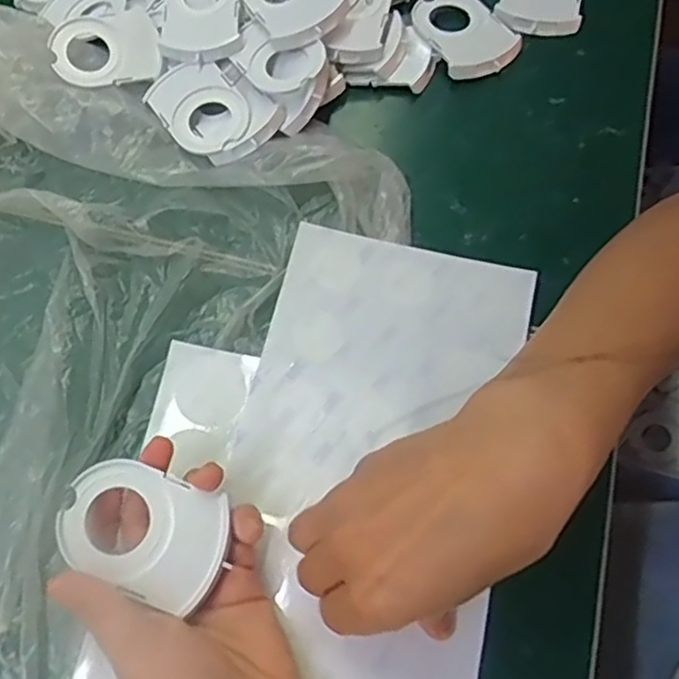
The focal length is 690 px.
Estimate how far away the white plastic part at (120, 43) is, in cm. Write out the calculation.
Edge pixels: (49, 48), (159, 48)
Real size ~ 7.8 cm
Size in the image = 159 - 49 = 110 px
Depth = focal length * real size / size in the image = 690 * 7.8 / 110 = 48.9 cm
